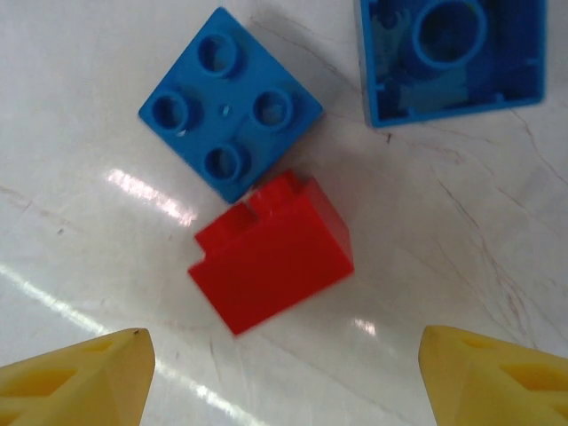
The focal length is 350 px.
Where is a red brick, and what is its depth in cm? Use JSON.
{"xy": [271, 267], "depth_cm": 7.4}
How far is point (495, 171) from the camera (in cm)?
9.1
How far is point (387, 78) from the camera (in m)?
0.085
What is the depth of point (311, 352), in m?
0.112
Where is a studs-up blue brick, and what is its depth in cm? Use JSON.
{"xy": [229, 151], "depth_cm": 7.8}
